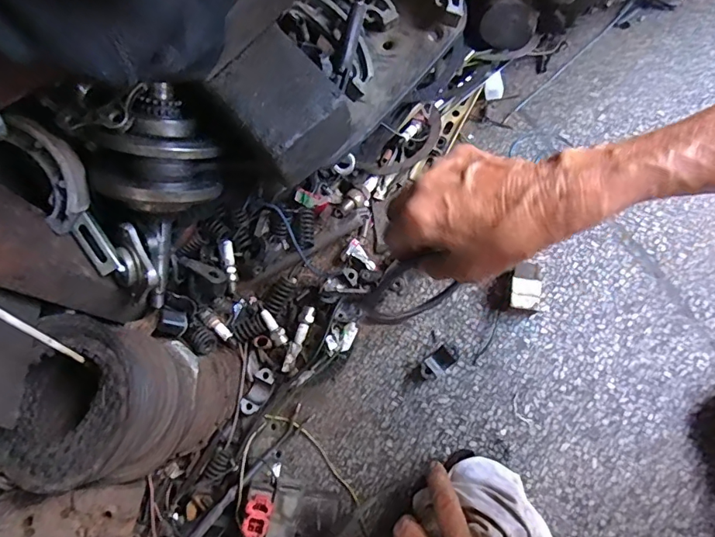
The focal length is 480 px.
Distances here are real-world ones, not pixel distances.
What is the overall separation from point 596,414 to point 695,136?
11.09 inches

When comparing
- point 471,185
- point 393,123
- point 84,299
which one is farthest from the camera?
point 393,123

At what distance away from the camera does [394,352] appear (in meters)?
0.466

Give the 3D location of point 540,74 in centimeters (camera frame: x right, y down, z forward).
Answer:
(20.6, -21.9, 53.7)

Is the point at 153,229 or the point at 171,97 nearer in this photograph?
the point at 171,97

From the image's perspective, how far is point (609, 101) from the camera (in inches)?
20.41

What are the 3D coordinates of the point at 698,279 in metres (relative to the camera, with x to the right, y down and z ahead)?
(0.332, 0.011, 0.462)

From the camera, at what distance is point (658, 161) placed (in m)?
0.248

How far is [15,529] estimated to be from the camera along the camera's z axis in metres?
0.364

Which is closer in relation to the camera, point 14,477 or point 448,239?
point 448,239

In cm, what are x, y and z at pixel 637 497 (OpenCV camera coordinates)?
(24.6, 20.1, 41.8)

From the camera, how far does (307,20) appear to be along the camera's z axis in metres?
0.390

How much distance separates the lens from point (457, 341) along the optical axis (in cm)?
46.5

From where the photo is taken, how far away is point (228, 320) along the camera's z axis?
1.538 feet

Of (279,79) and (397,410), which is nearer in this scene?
(279,79)

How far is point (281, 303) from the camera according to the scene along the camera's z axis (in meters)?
0.485

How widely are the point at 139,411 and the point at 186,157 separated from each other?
7.82 inches

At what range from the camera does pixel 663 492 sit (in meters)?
0.417

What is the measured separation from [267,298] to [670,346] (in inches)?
15.45

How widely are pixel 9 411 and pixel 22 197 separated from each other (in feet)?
0.489

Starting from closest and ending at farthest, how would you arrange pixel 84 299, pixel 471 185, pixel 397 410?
pixel 471 185
pixel 84 299
pixel 397 410

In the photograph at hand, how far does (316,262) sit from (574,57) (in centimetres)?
37.3

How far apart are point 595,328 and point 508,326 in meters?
0.082
